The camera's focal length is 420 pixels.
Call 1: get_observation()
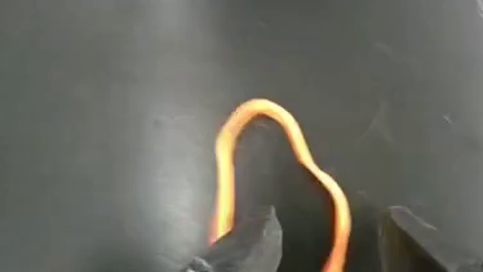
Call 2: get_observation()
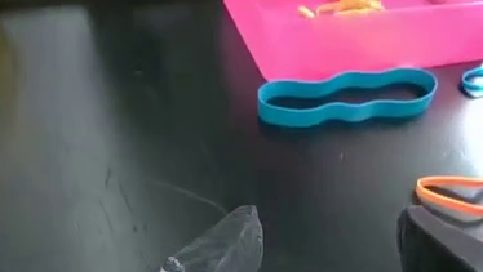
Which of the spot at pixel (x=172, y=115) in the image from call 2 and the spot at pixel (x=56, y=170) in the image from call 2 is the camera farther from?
The spot at pixel (x=172, y=115) in the image from call 2.

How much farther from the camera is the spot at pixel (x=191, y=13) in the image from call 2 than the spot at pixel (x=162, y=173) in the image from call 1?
32.5 cm.

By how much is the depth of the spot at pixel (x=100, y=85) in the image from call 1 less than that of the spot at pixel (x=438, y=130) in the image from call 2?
18.5 cm.

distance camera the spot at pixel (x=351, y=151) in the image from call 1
12.5 cm.

